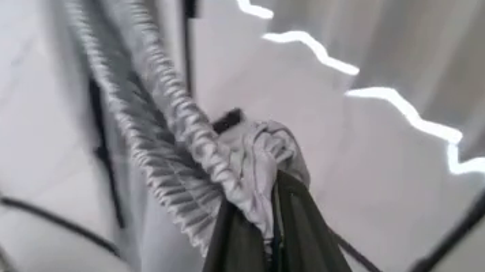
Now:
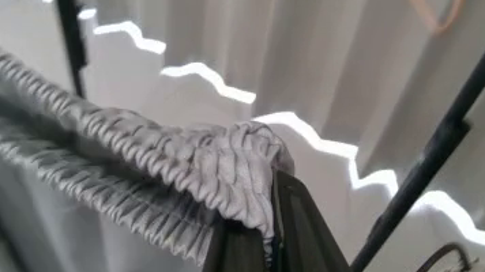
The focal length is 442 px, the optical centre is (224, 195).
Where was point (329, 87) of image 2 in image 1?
[439, 63]
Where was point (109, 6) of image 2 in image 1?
out of view
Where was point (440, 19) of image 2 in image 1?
out of view
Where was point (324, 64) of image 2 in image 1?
[438, 38]
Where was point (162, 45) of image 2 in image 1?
[269, 12]
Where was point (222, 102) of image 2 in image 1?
[323, 72]
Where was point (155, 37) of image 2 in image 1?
[262, 4]
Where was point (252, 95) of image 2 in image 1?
[354, 68]
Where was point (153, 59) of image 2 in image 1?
[257, 23]
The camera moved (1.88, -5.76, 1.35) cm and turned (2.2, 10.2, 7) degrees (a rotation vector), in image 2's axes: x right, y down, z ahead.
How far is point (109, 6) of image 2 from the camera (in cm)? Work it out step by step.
Match in image 1: out of view, so can't triangulate
Depth by eye ≈ 175.3 cm
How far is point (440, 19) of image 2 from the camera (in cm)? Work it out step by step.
Match in image 1: out of view, so can't triangulate
Depth by eye ≈ 104.0 cm
